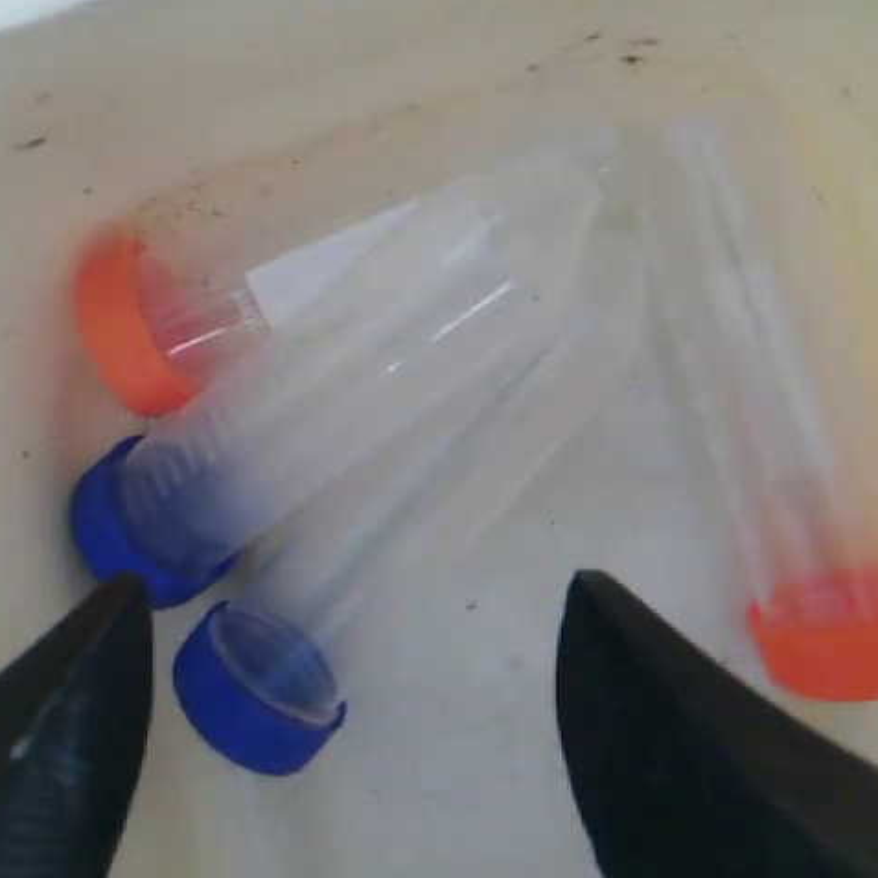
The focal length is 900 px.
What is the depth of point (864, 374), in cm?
16.7
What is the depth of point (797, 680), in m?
0.167
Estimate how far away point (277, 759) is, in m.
0.170
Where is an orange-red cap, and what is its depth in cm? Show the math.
Pixel: (131, 363)
Edges: (94, 244), (161, 412)
Size in pixels = √((161 - 94)² + (412 - 244)²) = 181 px
Real size ≈ 3.5 cm
Distance = focal length · real size / size in pixels = 900 · 3.5 / 181 = 17.4 cm
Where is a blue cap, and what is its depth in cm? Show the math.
Pixel: (249, 731)
Edges: (183, 644), (314, 755)
Size in pixels = √((314 - 183)² + (755 - 644)²) = 172 px
Real size ≈ 3.3 cm
Distance = focal length · real size / size in pixels = 900 · 3.3 / 172 = 17.3 cm
